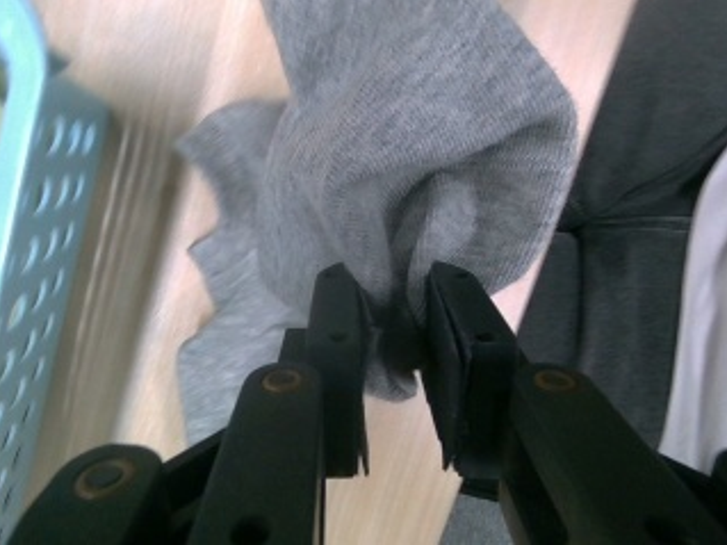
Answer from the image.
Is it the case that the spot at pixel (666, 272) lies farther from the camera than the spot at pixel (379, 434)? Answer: yep
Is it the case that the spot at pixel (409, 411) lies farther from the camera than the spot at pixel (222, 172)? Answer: yep
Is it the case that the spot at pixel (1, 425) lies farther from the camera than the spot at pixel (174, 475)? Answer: yep
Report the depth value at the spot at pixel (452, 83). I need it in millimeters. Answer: 90
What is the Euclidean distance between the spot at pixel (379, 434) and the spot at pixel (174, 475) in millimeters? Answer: 161
